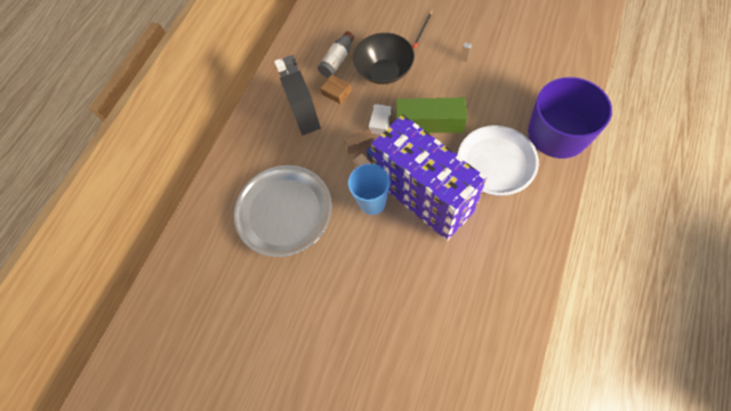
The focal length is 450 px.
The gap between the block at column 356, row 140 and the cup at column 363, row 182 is 10.7 cm.
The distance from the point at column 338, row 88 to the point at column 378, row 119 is 14.4 cm.
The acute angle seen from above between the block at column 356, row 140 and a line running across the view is 18 deg.
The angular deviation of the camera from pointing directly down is 24 deg.
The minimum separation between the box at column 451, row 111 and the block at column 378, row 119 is 1.3 cm.
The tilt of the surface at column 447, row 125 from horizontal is 90 deg.
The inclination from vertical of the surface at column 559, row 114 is 90 deg.
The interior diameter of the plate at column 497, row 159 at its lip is 17.4 cm.
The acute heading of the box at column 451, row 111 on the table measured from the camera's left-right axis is 2 deg.
